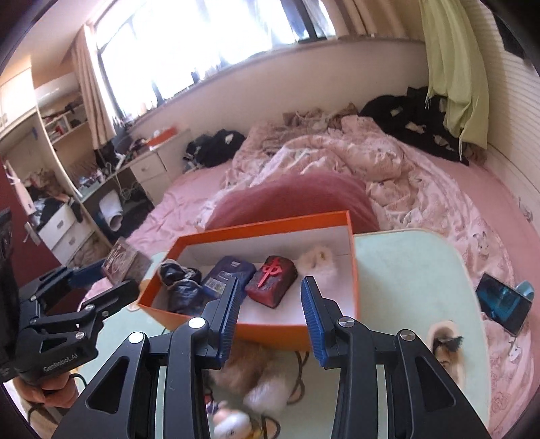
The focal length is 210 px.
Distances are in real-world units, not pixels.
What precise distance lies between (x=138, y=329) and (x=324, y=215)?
326 millimetres

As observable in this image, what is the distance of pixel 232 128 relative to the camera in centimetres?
135.7

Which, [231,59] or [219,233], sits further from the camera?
[231,59]

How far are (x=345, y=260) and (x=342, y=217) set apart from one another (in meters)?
0.05

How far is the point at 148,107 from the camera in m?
1.41

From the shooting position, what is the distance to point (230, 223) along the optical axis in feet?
1.17

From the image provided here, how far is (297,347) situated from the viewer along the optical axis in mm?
166

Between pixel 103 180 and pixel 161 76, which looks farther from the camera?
pixel 103 180

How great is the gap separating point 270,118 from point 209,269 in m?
1.24

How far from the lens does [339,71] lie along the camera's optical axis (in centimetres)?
92.8

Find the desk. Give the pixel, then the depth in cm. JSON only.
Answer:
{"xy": [405, 270], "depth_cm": 20.0}

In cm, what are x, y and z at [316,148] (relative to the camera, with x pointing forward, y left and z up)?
(63.1, -15.3, 26.6)

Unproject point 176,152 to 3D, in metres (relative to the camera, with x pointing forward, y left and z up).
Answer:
(1.350, 0.685, 0.571)

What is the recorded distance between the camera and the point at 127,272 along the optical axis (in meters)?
0.14

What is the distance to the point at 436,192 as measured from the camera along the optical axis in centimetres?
46.7

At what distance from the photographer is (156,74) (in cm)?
119.8

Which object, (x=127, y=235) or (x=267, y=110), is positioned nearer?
(x=267, y=110)

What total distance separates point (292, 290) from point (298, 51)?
1.34 metres

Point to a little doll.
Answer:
(229, 421)
